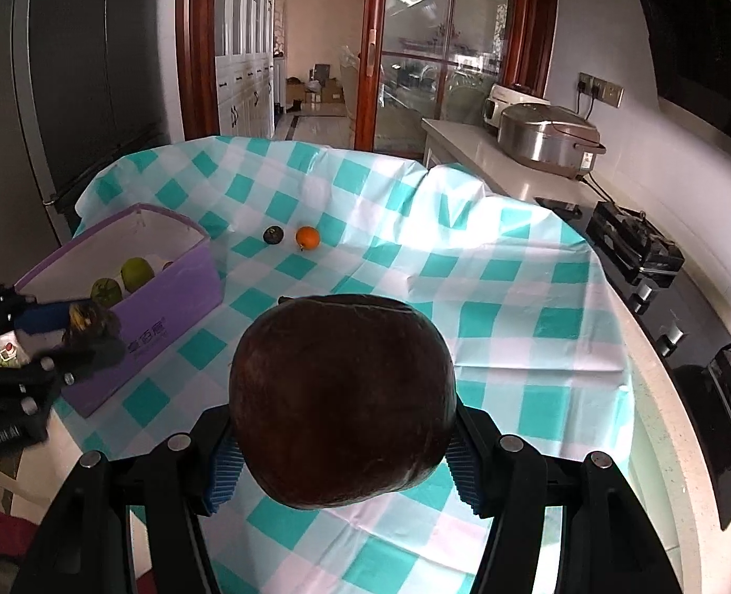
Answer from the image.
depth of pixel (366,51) 105.1 cm
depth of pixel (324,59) 423.2 cm
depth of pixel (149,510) 4.5 cm
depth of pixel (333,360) 7.1 cm
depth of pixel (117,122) 69.5 cm
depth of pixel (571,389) 26.9 cm
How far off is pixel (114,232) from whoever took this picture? 45.0 cm
